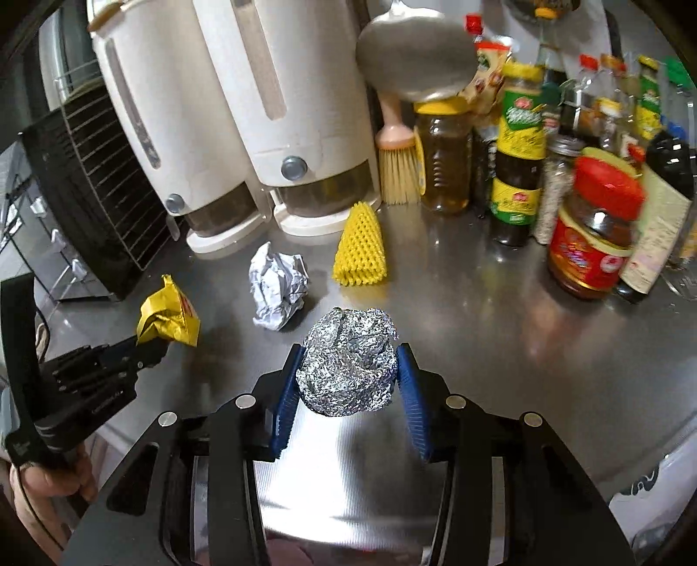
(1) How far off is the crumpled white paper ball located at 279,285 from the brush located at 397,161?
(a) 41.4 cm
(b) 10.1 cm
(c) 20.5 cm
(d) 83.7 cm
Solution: c
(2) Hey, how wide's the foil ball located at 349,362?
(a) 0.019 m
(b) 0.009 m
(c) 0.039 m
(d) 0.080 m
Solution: c
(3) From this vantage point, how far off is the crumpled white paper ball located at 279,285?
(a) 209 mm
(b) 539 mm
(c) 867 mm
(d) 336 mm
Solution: a
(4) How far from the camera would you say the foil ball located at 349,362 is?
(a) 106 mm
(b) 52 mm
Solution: a
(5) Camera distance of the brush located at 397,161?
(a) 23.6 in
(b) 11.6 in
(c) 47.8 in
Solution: b
